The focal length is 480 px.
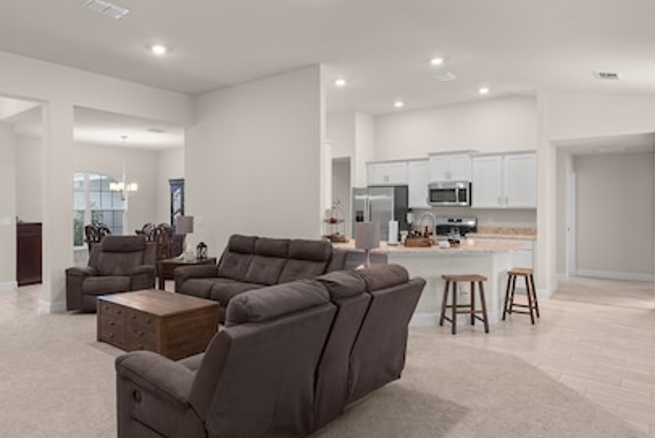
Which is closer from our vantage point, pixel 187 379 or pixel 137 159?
pixel 187 379

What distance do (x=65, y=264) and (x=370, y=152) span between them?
18.3ft

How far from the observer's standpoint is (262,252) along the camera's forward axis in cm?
595

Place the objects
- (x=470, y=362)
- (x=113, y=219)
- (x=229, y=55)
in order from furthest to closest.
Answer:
(x=113, y=219) > (x=229, y=55) > (x=470, y=362)

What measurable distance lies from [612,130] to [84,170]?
10313 mm

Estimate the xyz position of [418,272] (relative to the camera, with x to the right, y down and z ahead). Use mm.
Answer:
(1050, 615, 5701)

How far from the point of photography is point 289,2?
13.1 feet

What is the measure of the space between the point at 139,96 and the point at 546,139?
599 cm

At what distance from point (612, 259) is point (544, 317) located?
397 centimetres

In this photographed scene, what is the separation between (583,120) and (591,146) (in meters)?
1.13

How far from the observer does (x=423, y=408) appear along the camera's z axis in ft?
10.9

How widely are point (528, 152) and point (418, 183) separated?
6.15 feet

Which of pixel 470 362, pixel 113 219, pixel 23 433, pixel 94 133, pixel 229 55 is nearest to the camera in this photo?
pixel 23 433

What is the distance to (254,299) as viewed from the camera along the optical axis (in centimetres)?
219

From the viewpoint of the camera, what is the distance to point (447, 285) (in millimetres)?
5606

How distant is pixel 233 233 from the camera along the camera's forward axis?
22.6ft

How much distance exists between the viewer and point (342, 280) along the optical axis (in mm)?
2723

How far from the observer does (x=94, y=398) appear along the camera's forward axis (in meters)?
3.37

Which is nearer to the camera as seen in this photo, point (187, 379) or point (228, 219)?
point (187, 379)

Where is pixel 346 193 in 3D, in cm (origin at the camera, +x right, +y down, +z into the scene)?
(36, -54, 995)

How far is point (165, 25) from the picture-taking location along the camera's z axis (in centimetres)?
449

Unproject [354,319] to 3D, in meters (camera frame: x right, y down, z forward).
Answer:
(0.15, 0.57, 2.79)
